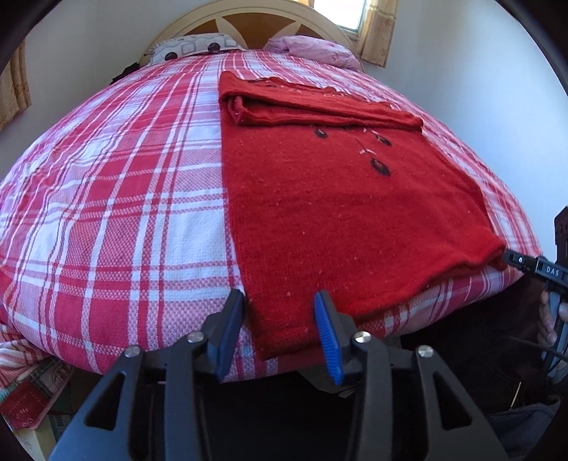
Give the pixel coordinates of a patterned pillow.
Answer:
(191, 44)

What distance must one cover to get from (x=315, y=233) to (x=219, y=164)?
11.3 centimetres

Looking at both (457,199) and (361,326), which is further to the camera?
(457,199)

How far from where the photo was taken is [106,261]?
12.1 cm

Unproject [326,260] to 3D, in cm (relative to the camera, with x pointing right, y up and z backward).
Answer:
(3.2, -1.2, -13.8)

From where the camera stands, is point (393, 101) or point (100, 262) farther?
point (393, 101)

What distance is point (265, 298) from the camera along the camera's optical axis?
0.392 feet

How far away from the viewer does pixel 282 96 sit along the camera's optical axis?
0.308 metres

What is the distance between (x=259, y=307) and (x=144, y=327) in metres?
0.071

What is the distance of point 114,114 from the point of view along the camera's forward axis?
28.8 centimetres

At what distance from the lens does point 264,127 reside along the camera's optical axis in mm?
241

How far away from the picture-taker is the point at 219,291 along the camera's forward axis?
123 millimetres

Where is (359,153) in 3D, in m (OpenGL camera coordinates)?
(0.096, 0.105, -0.229)

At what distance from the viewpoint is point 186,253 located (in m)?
0.135

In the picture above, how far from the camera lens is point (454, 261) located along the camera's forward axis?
13.6cm

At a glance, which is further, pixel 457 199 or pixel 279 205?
pixel 457 199

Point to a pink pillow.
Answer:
[312, 49]

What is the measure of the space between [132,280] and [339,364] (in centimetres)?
12.9

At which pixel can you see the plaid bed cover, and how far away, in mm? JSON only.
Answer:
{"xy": [124, 212], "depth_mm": 145}

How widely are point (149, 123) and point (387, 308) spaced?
1.201 feet

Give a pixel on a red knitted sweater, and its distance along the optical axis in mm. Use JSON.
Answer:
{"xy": [337, 212], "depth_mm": 163}
